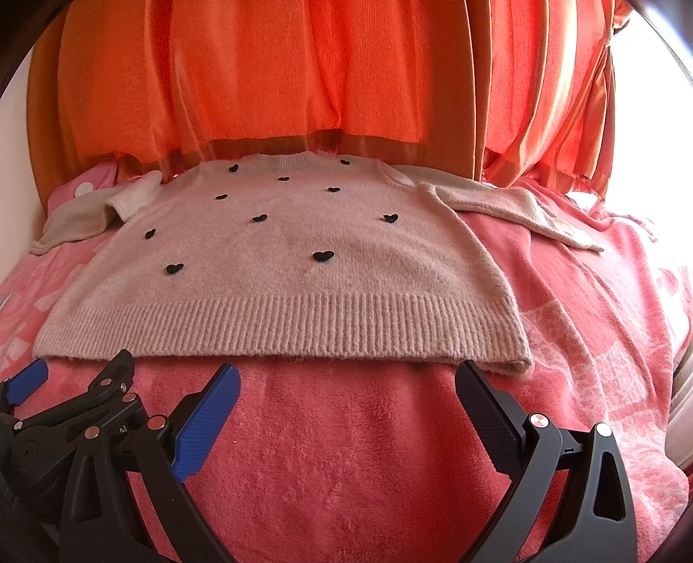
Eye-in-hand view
* **farther from lens, the surface at (x=204, y=441) or the surface at (x=512, y=226):** The surface at (x=512, y=226)
* **farther from lens, the surface at (x=481, y=173) or the surface at (x=403, y=391):** The surface at (x=481, y=173)
* **farther from lens, the surface at (x=213, y=202) or the surface at (x=504, y=457):** The surface at (x=213, y=202)
* **the surface at (x=290, y=460) z distance from camera:** 121 millimetres
* **point-to-point distance the surface at (x=290, y=460)–the surface at (x=504, y=457):** 107 millimetres
* **point-to-point distance the surface at (x=512, y=226)–the surface at (x=213, y=202):** 457 millimetres
